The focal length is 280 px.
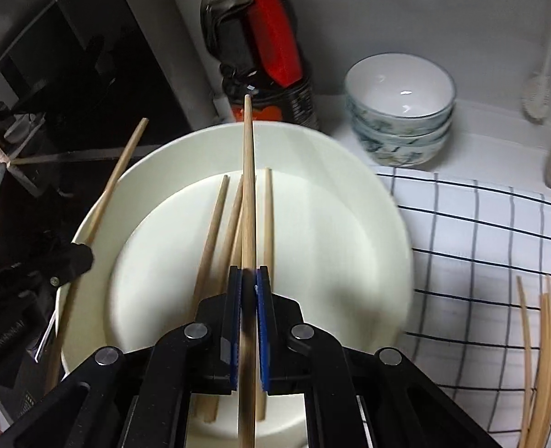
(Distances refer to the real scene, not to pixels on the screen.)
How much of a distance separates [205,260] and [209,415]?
5.43 inches

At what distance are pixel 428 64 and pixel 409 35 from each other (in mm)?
48

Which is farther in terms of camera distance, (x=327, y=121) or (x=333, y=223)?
(x=327, y=121)

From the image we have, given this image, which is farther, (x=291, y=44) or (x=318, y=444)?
(x=291, y=44)

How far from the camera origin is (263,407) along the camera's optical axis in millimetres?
173

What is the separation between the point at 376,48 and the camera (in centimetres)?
27.1

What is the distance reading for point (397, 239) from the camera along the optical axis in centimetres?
17.0

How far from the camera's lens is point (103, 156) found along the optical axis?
1.478ft

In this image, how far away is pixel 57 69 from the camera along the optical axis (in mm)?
289

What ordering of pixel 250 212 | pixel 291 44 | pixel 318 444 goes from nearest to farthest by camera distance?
pixel 318 444 → pixel 250 212 → pixel 291 44

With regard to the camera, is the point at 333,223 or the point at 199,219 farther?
the point at 199,219

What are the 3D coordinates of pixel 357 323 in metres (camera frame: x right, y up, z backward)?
(0.063, -0.075, -0.197)

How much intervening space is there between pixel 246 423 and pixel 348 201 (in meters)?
0.197

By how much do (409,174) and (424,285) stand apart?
11.5 cm

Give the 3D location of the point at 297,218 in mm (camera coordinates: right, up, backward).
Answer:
(20, 5, -259)

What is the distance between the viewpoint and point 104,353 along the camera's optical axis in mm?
62

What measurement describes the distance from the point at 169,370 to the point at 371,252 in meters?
0.194

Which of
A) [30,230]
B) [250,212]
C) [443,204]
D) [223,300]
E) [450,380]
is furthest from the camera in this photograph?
[30,230]

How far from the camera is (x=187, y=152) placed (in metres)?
0.280

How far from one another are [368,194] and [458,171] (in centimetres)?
16.9

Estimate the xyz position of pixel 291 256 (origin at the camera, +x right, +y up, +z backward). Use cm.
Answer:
(1.4, -2.8, -24.0)

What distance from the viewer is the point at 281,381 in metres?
0.069

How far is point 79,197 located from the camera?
402mm
